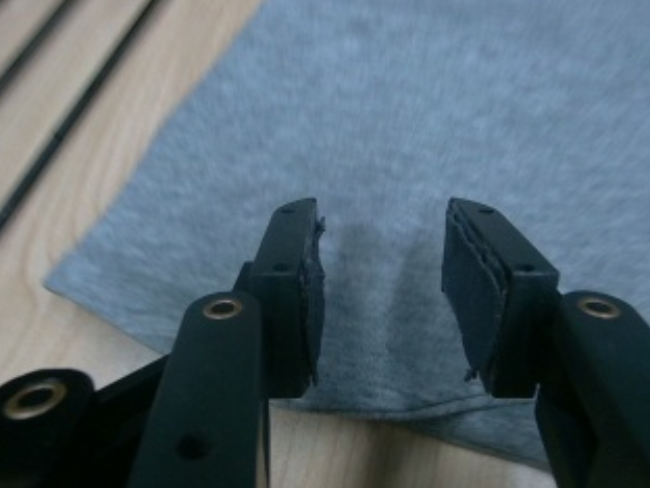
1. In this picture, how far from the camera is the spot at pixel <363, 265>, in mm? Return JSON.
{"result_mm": 120}
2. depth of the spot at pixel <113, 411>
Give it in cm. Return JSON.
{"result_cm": 6.4}
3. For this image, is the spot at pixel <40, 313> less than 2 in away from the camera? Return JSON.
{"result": false}
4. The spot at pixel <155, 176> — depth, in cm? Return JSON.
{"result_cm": 13.9}
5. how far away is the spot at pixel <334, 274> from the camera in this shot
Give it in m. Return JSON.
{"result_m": 0.119}
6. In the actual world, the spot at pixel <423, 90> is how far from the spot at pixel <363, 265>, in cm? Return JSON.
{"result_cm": 6.4}
